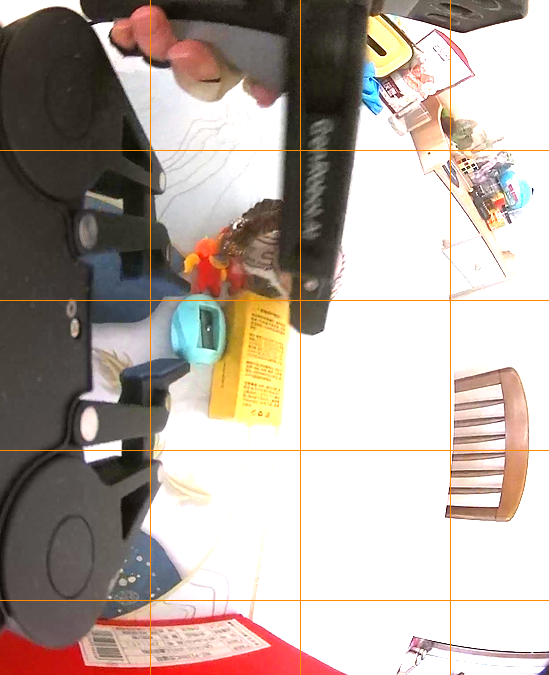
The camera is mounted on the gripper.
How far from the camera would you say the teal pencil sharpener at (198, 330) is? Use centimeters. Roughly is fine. In this image, the depth of the teal pencil sharpener at (198, 330) is roughly 17 centimetres.
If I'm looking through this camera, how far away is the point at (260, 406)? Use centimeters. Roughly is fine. Seen from the camera, the point at (260, 406) lies at a depth of 17 centimetres.
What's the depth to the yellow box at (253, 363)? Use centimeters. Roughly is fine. Looking through the camera, the yellow box at (253, 363) is about 17 centimetres away.
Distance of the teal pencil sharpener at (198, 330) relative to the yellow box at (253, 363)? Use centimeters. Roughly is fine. The distance from the yellow box at (253, 363) to the teal pencil sharpener at (198, 330) is 3 centimetres.
